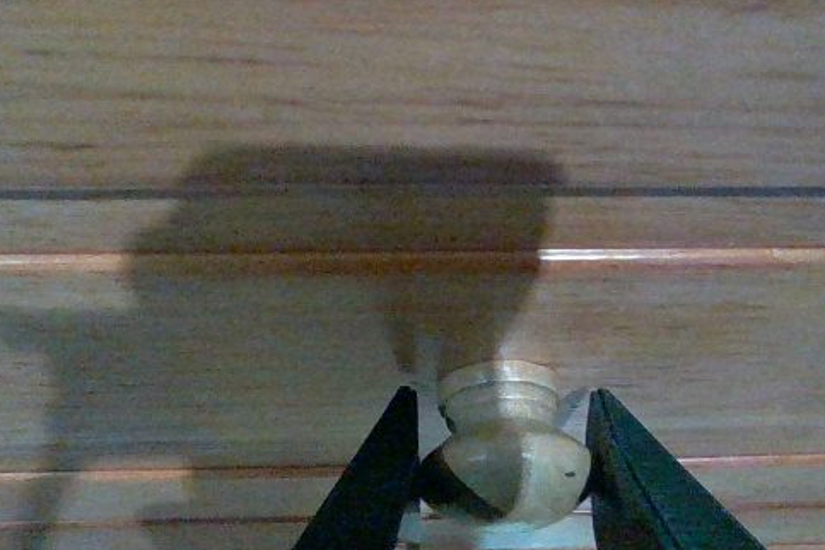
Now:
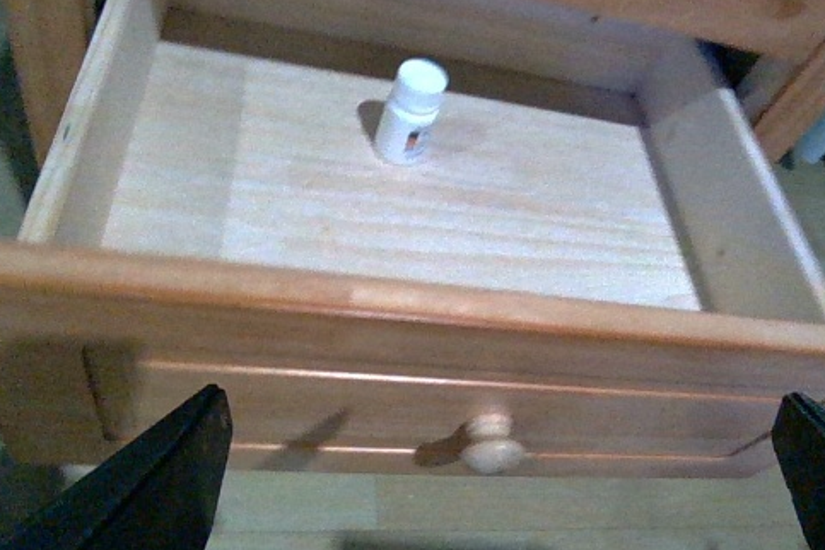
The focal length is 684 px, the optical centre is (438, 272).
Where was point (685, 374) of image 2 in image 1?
out of view
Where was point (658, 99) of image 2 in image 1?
out of view
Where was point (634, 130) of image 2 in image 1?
out of view
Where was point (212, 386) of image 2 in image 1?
on the gripper
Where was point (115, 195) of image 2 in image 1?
out of view
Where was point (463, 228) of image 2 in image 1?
out of view
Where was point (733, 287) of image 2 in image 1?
out of view
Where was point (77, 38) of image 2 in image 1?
out of view
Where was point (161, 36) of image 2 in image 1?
out of view
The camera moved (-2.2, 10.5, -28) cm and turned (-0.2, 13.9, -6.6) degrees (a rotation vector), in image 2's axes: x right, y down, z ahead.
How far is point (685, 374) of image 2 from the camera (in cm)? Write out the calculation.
Same point in image 1: out of view, so can't triangulate
Estimated depth: about 26.3 cm
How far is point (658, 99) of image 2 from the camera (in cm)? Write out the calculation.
Same point in image 1: out of view, so can't triangulate
Estimated depth: about 48.9 cm
